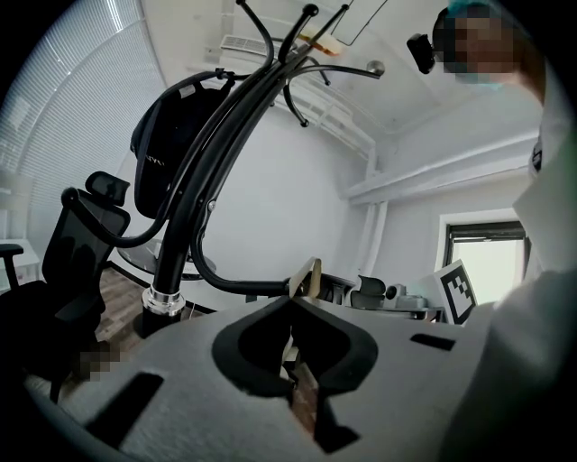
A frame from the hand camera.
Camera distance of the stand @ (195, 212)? Estimated at 0.12 metres.
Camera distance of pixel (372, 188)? Estimated at 1.37 metres.
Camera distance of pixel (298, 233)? Estimated at 1.64 metres.
